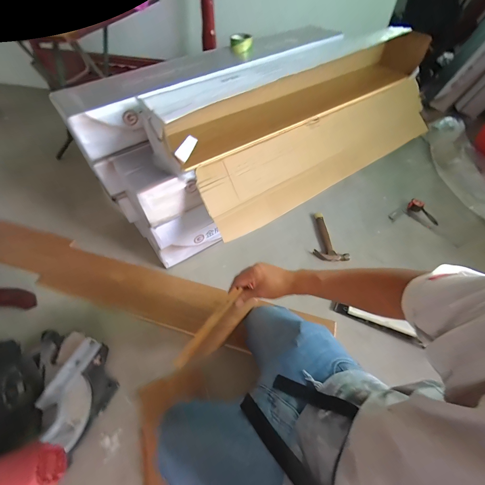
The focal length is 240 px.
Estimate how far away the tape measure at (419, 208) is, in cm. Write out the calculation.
Endpoints: (406, 207), (437, 222)
Real size: about 17.5 cm
Size in the image = sqrt((437 - 406)^2 + (222 - 207)^2) = 34 px
Distance from the camera = focal length * real size / size in the image = 240 * 17.5 / 34 = 123.5 cm
